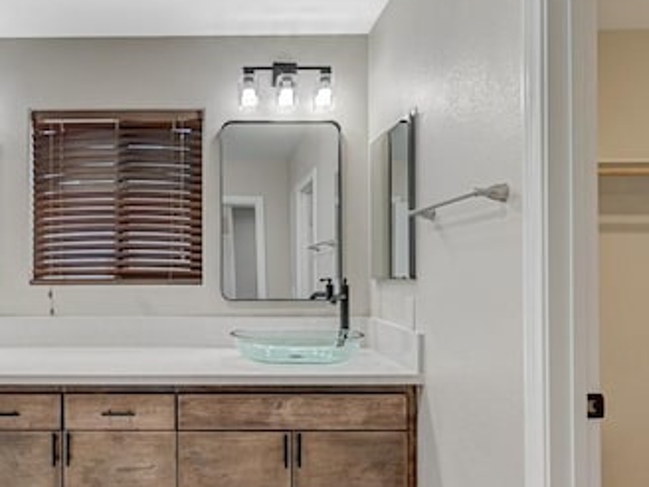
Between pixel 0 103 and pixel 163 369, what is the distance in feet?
5.55

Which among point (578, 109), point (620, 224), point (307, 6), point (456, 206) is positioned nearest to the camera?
point (578, 109)

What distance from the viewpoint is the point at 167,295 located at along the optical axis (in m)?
3.26

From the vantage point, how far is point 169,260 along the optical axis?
3249 millimetres

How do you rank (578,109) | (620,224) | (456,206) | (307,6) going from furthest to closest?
1. (620,224)
2. (307,6)
3. (456,206)
4. (578,109)

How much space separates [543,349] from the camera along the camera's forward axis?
168 cm

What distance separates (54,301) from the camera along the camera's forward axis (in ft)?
10.4

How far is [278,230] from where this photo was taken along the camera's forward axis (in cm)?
330

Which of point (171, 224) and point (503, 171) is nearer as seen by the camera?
point (503, 171)

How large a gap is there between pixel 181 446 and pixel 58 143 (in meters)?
1.67

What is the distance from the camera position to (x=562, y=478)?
166 centimetres

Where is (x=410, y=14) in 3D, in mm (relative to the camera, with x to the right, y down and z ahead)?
(318, -899, 2731)

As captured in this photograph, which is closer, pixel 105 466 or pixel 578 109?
pixel 578 109

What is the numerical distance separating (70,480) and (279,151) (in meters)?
1.83

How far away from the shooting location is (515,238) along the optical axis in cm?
183

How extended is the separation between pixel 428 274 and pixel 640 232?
5.19 ft

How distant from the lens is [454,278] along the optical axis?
2.27 metres

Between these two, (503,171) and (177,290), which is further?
(177,290)

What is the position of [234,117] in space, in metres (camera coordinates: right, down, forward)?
(-0.47, -0.63, 3.32)

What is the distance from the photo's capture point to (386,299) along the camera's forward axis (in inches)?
122

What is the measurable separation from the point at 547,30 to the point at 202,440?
1794mm

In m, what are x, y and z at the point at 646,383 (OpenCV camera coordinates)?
(1.54, 0.69, 3.56)

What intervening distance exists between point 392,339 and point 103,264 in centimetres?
145
